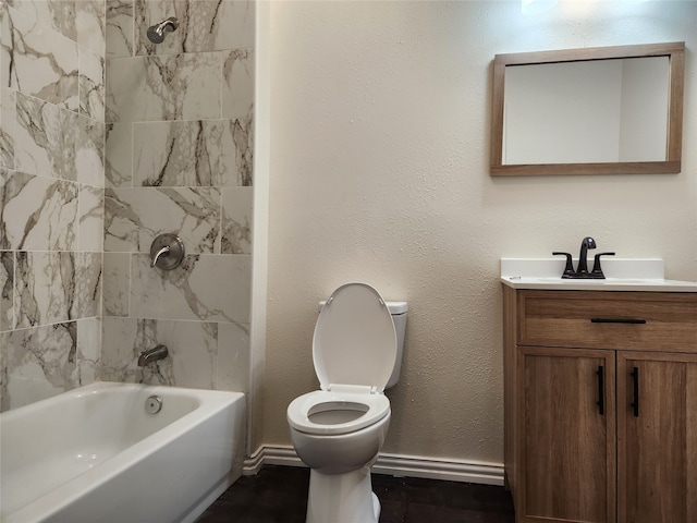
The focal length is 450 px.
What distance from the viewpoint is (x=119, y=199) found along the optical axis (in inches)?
84.4

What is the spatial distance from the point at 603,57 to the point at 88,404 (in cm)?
268

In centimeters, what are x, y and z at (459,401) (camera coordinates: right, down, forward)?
(50, 63, 204)

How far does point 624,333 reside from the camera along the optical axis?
1.53 m

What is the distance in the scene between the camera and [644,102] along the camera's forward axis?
1916mm

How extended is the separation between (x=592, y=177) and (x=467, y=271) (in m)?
0.67

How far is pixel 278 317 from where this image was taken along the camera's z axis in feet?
7.23

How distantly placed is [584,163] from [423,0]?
1.04 metres

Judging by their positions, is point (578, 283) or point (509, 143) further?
point (509, 143)

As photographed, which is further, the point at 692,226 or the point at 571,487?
the point at 692,226

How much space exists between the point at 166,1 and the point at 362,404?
6.59ft

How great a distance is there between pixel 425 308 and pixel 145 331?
1316mm

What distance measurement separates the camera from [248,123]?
2.02 metres

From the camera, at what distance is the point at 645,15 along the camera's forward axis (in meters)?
1.92

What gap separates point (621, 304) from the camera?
1.54 metres

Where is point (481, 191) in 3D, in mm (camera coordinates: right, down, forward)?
(603, -318, 2031)

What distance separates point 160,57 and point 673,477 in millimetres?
2657

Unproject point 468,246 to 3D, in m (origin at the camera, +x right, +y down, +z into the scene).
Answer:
(0.55, -0.07, 2.04)

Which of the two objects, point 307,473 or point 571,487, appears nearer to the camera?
point 571,487

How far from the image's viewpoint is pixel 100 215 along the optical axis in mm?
2135

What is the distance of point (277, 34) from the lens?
7.27 feet
